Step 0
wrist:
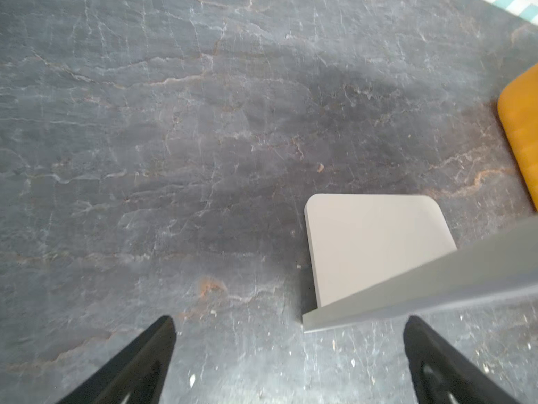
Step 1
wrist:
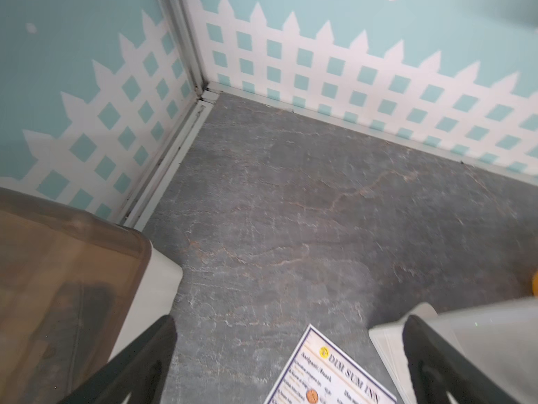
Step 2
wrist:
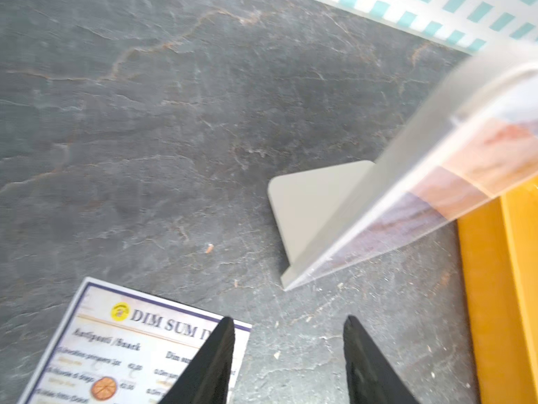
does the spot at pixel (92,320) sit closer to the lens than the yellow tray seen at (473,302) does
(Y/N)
Y.
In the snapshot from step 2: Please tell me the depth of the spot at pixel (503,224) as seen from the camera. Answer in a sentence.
The picture puts the spot at pixel (503,224) at a depth of 23.6 centimetres.
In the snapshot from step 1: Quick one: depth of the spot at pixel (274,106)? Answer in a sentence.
The distance from the camera to the spot at pixel (274,106) is 51.3 centimetres.
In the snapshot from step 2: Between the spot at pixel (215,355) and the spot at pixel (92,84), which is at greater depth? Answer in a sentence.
As for the spot at pixel (215,355) and the spot at pixel (92,84), the farther away is the spot at pixel (92,84).
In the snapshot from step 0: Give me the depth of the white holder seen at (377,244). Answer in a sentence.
The camera is separated from the white holder seen at (377,244) by 21.4 centimetres.
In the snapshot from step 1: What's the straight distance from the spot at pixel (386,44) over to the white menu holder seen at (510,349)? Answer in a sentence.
The distance of the spot at pixel (386,44) from the white menu holder seen at (510,349) is about 39.4 centimetres.
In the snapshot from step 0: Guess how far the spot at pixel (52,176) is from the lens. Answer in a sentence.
The estimated depth of the spot at pixel (52,176) from the camera is 18.5 centimetres.
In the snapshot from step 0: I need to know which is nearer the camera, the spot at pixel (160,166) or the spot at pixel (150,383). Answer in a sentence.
For the spot at pixel (160,166) versus the spot at pixel (150,383), closer to the camera is the spot at pixel (150,383).
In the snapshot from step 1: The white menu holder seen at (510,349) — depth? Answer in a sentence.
Along the camera's viewing axis, the white menu holder seen at (510,349) is 17.7 centimetres out.
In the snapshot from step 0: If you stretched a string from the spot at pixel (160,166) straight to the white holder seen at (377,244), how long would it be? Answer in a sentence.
The Euclidean distance from the spot at pixel (160,166) to the white holder seen at (377,244) measures 20.3 centimetres.
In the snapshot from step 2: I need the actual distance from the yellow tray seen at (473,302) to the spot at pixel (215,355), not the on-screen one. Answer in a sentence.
Going straight from the yellow tray seen at (473,302) to the spot at pixel (215,355) covers 33.7 centimetres.
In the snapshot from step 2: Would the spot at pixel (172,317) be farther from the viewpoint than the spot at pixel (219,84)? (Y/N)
N.
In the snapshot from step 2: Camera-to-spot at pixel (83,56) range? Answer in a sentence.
The picture puts the spot at pixel (83,56) at a depth of 23.5 centimetres.
